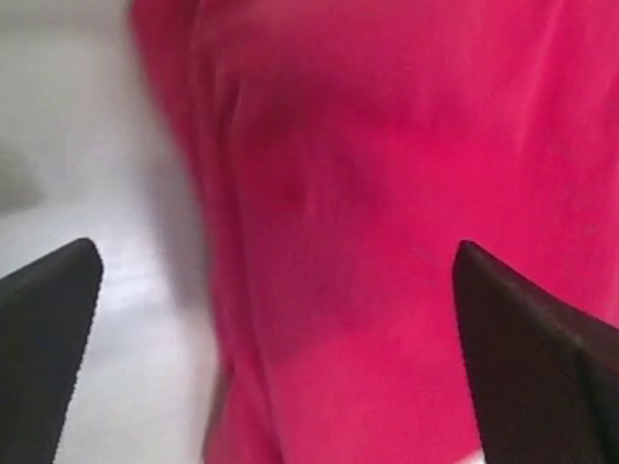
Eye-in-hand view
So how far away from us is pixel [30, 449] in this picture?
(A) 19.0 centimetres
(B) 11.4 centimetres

B

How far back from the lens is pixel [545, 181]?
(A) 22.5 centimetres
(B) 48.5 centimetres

A

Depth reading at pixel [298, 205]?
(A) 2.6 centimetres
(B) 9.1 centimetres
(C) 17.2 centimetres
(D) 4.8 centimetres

C

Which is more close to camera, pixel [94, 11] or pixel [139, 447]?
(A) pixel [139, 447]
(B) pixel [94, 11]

B

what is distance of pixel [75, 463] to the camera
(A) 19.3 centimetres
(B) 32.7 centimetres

A

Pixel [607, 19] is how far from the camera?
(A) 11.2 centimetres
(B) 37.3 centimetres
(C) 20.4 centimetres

C

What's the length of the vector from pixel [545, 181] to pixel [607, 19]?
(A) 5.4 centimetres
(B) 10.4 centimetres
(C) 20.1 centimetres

A

